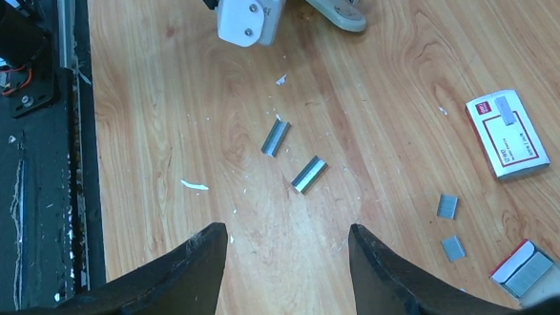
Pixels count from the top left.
Input: How far does the TCP still need to travel forward to reach the level of the small white box @ (511, 144)? In cm, please.
Output: 12.5 centimeters more.
Input: Is the small white box @ (511, 144) right of the gripper or left of it?
Output: The answer is right.
Input: sideways offset the red label @ (484, 108) vs gripper
In cm, please.
Output: I'd say 15.3 centimeters right.
